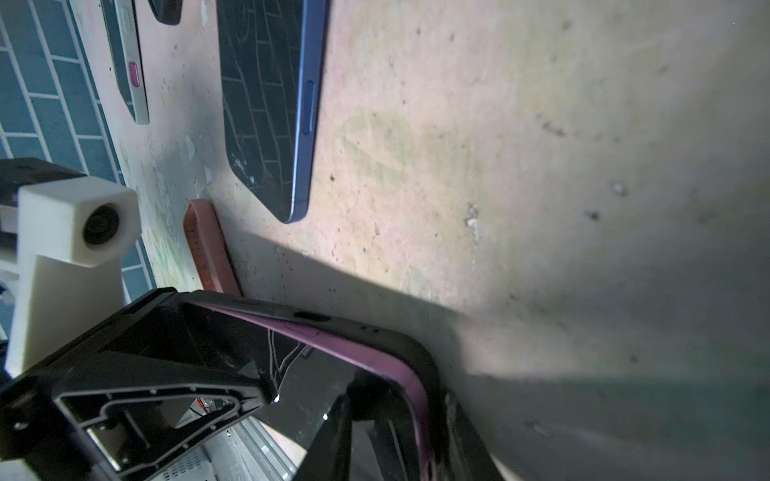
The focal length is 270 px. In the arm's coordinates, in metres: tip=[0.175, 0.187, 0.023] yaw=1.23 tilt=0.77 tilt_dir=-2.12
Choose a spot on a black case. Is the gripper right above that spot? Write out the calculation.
Black case: at (374, 329)
Going straight down, the gripper lands at: (388, 406)
Gap right in the picture ≈ -0.015 m
Gap up in the picture ≈ 0.018 m
Picture right, in the arm's axes = (cos(yaw), sin(yaw)) = (cos(1.23), sin(1.23)) = (0.334, 0.942)
Picture up, in the arm's axes = (-sin(yaw), cos(yaw)) = (-0.942, 0.334)
Move = gap right × picture right + gap up × picture up = -0.015 × (0.334, 0.942) + 0.018 × (-0.942, 0.334) = (-0.022, -0.008) m
New position = tip + move = (0.175, 0.187) + (-0.022, -0.008) = (0.153, 0.179) m
Distance to move = √((-0.022)² + (-0.008)²) = 0.023 m
Lined up (within 0.02 m)? 0.023 ≥ 0.02, so no
